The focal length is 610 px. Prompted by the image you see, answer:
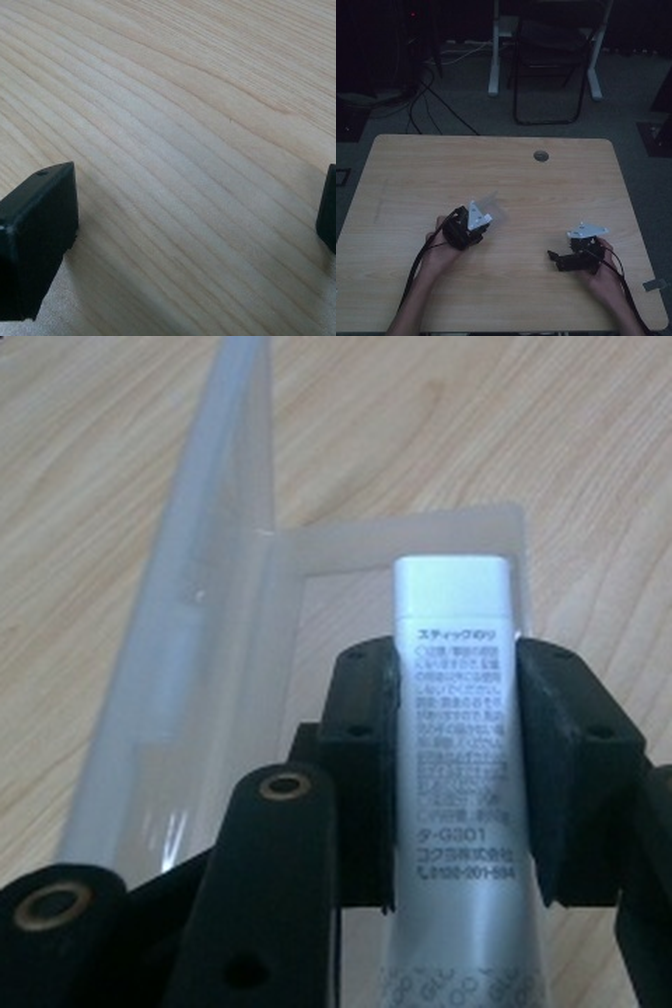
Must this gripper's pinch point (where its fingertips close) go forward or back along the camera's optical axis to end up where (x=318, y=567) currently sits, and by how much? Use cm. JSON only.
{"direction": "forward", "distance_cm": 8.0}

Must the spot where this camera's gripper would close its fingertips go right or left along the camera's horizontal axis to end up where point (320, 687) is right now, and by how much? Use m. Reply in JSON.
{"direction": "left", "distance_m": 0.025}

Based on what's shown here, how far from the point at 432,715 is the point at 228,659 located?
0.266 feet

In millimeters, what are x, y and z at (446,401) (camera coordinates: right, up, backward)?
(40, 97, -214)

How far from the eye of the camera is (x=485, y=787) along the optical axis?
8.8 centimetres

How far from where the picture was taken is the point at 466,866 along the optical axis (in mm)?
84

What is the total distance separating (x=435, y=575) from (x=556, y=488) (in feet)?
0.34

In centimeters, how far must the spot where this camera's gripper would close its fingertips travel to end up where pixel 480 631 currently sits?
2.1

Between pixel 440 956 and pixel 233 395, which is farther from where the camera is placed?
pixel 233 395

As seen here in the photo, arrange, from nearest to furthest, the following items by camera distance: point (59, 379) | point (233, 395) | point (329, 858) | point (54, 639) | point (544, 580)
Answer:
point (329, 858) < point (233, 395) < point (544, 580) < point (54, 639) < point (59, 379)

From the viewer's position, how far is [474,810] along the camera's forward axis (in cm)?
8.7

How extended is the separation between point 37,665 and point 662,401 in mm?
222

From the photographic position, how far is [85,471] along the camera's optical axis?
25.8 centimetres

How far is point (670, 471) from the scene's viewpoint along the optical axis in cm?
17.0

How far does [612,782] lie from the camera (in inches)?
2.79

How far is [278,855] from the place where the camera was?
0.206 ft

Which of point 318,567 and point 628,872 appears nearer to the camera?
point 628,872

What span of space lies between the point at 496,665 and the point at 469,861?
0.03 metres

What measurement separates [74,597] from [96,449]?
79mm

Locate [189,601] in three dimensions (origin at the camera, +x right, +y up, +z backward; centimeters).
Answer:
(-2.0, 1.0, -8.5)

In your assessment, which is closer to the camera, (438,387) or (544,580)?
(544,580)

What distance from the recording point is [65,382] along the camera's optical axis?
11.79 inches

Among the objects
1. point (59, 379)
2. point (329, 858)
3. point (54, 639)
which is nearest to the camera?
point (329, 858)

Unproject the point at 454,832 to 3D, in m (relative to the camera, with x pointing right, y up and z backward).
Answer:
(0.017, -0.023, -0.086)

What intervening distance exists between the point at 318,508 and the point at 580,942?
0.15 metres

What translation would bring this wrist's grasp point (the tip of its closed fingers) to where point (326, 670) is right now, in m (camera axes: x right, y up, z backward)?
(-0.024, 0.008, -0.063)

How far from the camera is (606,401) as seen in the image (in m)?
0.19
